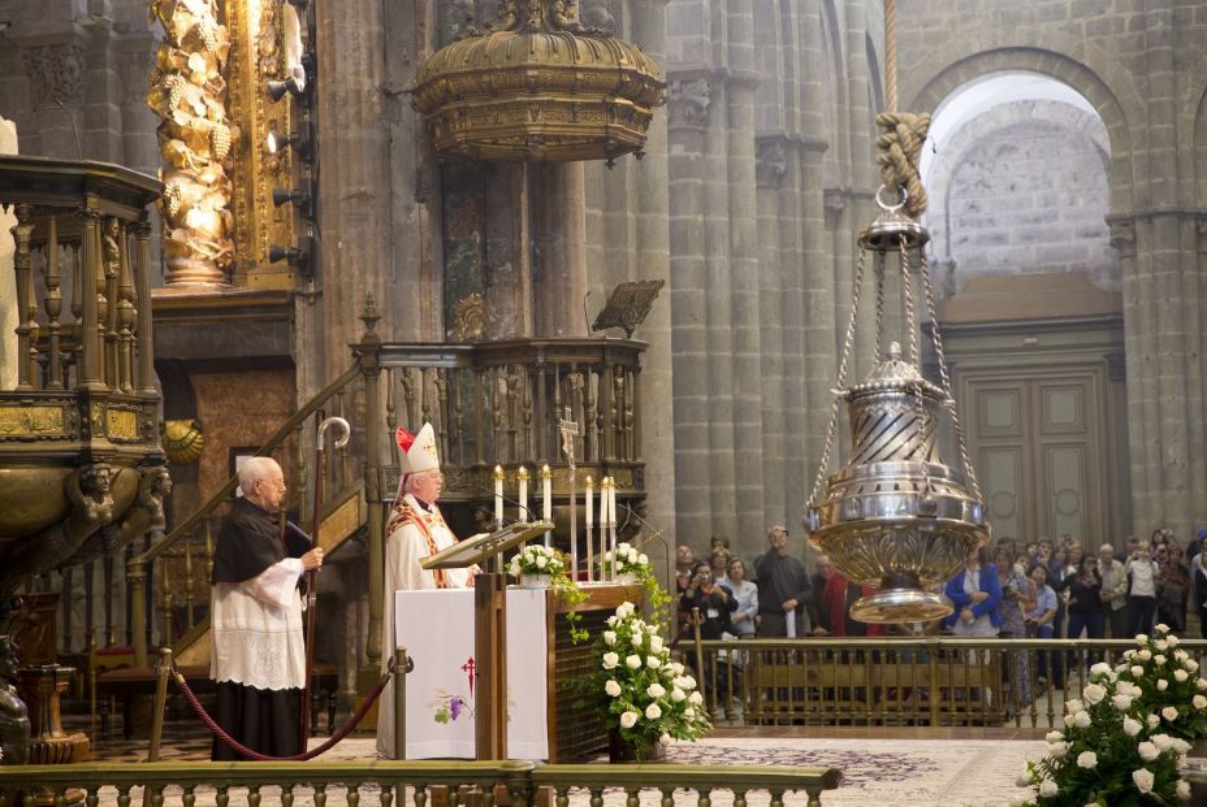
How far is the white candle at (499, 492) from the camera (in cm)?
924.2
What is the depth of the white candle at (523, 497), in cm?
950.4
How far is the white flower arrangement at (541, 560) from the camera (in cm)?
932.0
